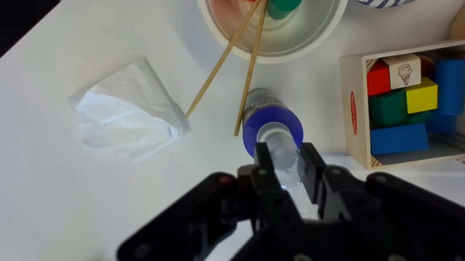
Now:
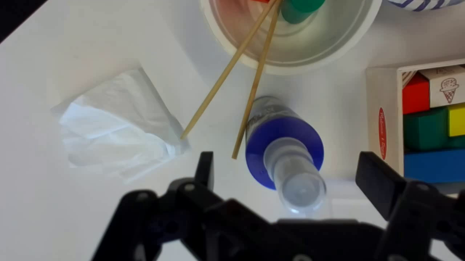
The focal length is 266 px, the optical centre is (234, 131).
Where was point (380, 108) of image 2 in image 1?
[351, 91]
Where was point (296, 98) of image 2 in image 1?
[282, 84]
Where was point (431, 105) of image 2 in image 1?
[392, 87]
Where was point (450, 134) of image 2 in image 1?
[408, 111]
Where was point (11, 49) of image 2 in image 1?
[29, 45]
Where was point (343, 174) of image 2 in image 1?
[322, 149]
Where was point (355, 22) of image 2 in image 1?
[328, 19]
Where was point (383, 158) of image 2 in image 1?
[354, 133]
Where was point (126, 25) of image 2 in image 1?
[132, 23]
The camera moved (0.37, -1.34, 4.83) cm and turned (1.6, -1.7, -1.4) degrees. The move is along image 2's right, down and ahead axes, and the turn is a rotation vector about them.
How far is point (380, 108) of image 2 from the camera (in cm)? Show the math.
In image 1: (351, 91)
Lens distortion: small
With the camera's turn undone = (351, 91) rotated by (-1.6, 1.7, 1.4) degrees = (361, 101)
Parallax in x = 361 - 380 = -19 px
Pixels from centre = 361 - 234 = 127 px
Depth = (focal length * move right - pixels from centre * move ahead) / parallax = (266 * 0.37 - 127 * 4.83) / (-19) = (98.42 - 613.41) / (-19) = -514.99 / (-19) = 27.1 cm
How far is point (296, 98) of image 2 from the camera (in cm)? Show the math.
In image 1: (282, 84)
Lens distortion: small
With the camera's turn undone = (282, 84) rotated by (-1.6, 1.7, 1.4) degrees = (291, 93)
Parallax in x = 291 - 296 = -5 px, too small to triangulate
Estimated depth ~ 30.1 cm
